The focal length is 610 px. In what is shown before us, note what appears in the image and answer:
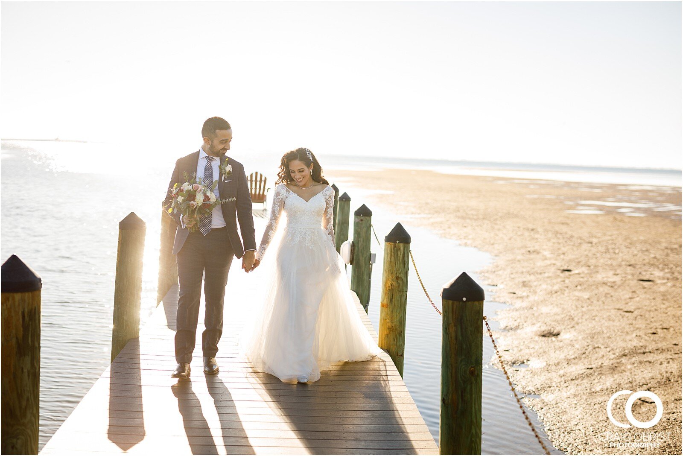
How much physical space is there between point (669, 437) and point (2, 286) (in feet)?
21.3

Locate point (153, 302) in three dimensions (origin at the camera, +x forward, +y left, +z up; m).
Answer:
(11.21, 3.47, -1.36)

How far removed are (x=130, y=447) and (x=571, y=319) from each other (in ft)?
29.0

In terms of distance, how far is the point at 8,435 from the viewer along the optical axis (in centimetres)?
332

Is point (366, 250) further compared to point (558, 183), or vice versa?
point (558, 183)

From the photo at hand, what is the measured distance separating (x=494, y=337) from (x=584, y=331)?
5.06 ft

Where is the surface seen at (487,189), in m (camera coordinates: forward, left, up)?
(49.38, -11.81, 3.10)

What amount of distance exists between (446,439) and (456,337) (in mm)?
622

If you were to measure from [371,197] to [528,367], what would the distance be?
27.0 metres

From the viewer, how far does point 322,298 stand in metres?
5.45

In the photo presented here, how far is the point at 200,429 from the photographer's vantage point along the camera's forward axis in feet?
13.4

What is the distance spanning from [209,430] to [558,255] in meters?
15.2

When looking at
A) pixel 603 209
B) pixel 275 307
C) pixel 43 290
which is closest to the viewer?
pixel 275 307

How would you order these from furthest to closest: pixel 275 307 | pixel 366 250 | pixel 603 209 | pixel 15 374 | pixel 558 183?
1. pixel 558 183
2. pixel 603 209
3. pixel 366 250
4. pixel 275 307
5. pixel 15 374

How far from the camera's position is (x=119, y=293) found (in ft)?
18.7

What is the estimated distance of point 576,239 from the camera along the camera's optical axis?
20859 millimetres

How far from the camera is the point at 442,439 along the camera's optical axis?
370cm

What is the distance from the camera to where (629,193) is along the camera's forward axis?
5253 cm

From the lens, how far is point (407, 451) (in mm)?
3982

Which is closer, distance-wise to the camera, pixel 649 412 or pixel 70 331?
pixel 649 412

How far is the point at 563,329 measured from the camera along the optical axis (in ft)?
33.4

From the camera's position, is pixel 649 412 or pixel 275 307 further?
pixel 649 412

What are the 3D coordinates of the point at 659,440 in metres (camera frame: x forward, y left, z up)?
(6.45, -3.37, -2.25)
